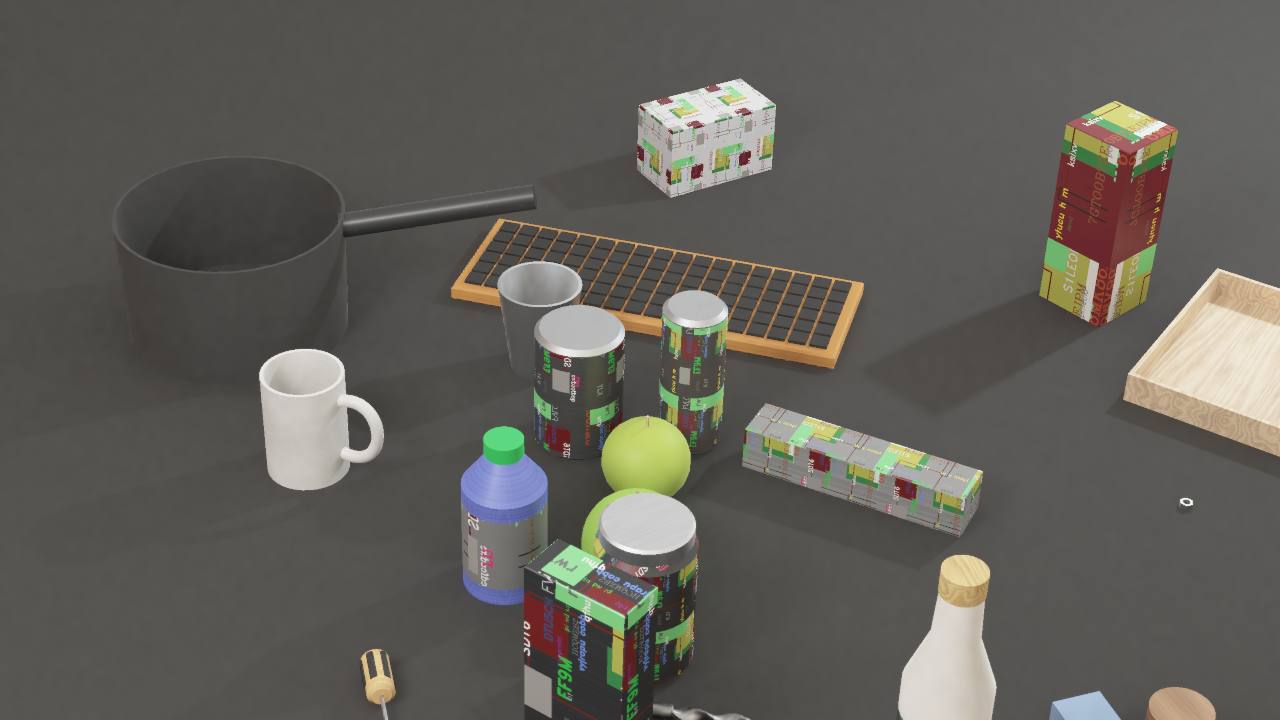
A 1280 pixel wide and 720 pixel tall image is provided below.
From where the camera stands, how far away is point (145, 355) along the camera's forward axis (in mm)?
1879

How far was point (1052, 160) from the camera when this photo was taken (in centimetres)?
222.6

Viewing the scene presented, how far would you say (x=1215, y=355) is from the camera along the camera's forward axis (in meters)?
1.932

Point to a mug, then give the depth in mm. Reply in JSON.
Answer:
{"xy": [311, 420], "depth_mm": 1704}

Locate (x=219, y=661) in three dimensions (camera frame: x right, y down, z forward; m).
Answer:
(-0.307, 0.220, 1.573)

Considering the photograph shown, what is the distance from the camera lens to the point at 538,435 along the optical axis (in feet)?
5.872

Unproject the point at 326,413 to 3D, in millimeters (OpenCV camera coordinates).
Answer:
(-248, 42, 1707)

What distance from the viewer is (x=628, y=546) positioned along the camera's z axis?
149.6 centimetres

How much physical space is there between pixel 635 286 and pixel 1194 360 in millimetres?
506

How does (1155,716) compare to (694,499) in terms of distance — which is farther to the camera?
(694,499)

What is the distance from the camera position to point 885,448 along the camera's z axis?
5.720 feet

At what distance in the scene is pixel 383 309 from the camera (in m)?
1.962

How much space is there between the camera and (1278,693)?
157.6cm

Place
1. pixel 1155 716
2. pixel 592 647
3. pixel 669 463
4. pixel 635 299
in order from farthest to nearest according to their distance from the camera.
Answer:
pixel 635 299 → pixel 669 463 → pixel 1155 716 → pixel 592 647

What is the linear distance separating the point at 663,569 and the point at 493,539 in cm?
15.7

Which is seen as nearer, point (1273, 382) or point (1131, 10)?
point (1273, 382)

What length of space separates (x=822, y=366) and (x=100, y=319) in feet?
2.124

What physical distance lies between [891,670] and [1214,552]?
1.004 ft
